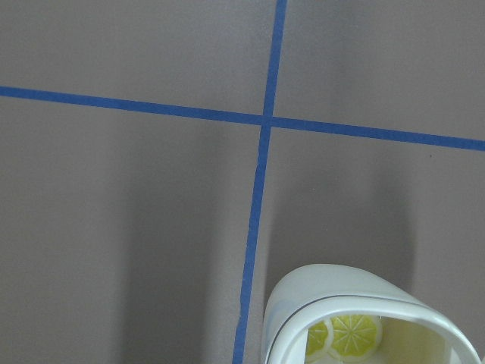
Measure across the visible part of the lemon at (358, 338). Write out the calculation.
True span ≈ 4.7 cm
Edge pixels: (333, 338), (380, 338)
Span in the image = 380 − 333 = 47 px
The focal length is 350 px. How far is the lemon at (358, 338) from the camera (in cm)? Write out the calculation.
Depth = focal length × true span ÷ span in the image = 350 × 4.7 ÷ 47 = 35.0 cm
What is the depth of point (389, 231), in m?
0.349
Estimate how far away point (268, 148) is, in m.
0.353
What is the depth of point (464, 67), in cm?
34.8
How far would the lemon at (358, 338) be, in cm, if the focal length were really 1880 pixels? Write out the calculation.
Depth = focal length × true span ÷ span in the image = 1880 × 4.7 ÷ 47 = 188.0 cm
